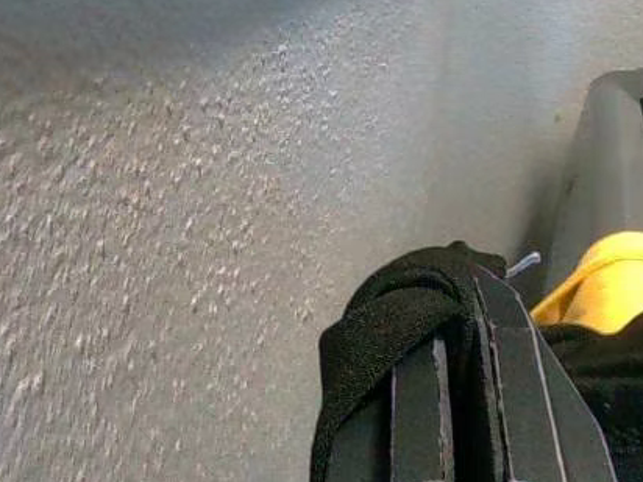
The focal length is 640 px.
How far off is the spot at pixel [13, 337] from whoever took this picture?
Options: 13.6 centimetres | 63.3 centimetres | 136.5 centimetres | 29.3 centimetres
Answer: 13.6 centimetres
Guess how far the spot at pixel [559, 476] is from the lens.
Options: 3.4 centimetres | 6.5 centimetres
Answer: 6.5 centimetres
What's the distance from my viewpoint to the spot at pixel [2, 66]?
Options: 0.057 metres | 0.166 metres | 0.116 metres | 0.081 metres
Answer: 0.116 metres
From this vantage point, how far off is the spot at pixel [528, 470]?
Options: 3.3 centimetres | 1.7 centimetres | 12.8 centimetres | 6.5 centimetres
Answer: 6.5 centimetres
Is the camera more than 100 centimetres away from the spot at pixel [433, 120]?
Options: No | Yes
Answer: No
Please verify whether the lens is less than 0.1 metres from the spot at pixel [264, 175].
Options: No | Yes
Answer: No
